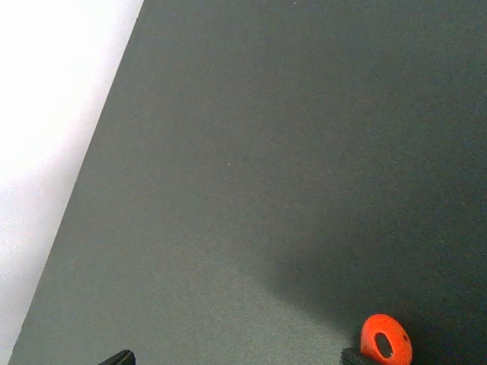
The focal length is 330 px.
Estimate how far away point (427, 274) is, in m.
0.100
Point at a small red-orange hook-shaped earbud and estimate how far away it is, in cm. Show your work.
Position in the image: (386, 347)
Opposite edges: (361, 339), (409, 339)
Size in pixels = 409 - 361 = 48 px
Physical size ≈ 1.4 cm
Depth = focal length · physical size / size in pixels = 330 · 1.4 / 48 = 9.6 cm
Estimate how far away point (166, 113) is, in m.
0.217
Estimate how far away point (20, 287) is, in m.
0.382
